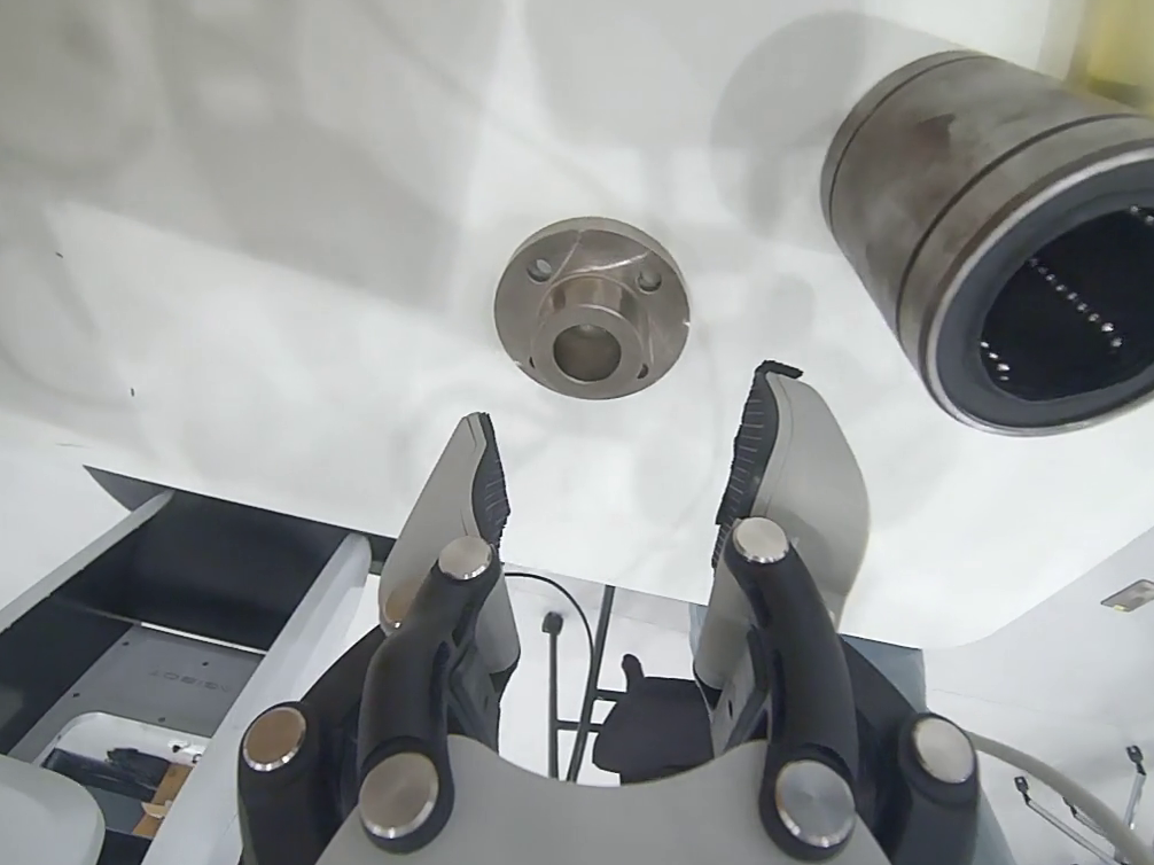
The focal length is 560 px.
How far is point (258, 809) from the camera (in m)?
0.063
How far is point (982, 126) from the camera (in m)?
0.086
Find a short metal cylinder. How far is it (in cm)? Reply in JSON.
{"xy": [1075, 201], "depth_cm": 7.1}
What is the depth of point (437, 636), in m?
0.075
